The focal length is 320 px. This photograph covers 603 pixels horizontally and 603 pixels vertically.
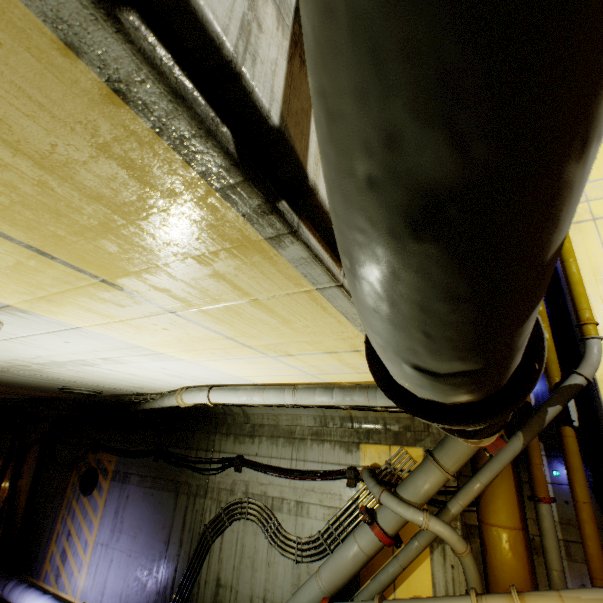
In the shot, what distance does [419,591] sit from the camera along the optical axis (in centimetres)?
551

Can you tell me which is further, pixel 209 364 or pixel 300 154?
pixel 209 364

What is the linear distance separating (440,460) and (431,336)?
5.86 m

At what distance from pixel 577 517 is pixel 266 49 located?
293 inches

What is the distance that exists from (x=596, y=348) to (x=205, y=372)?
638 centimetres

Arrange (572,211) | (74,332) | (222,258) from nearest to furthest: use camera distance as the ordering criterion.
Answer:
(572,211) < (222,258) < (74,332)

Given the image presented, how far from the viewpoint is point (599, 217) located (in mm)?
6482

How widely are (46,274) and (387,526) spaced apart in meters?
6.25

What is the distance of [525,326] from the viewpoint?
30.5 inches

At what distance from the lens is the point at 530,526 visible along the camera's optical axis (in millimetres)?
5499

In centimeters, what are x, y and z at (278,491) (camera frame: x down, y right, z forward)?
(442, -53, 735)

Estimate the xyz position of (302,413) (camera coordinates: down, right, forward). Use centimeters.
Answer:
(271, 2, 769)

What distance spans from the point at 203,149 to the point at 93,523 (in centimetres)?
1272

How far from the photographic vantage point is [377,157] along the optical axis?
0.50m

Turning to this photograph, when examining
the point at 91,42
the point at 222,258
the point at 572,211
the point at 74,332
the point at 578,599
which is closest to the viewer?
the point at 572,211

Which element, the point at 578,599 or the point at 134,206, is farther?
the point at 578,599

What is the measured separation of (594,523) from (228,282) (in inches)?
274

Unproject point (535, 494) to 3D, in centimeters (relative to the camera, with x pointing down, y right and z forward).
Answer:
(330, 400, 535)

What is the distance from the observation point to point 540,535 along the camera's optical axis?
5.16m

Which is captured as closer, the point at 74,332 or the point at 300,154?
the point at 300,154

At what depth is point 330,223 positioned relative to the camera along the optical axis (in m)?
1.31

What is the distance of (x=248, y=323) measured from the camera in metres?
2.23

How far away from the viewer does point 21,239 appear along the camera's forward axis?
4.62 feet
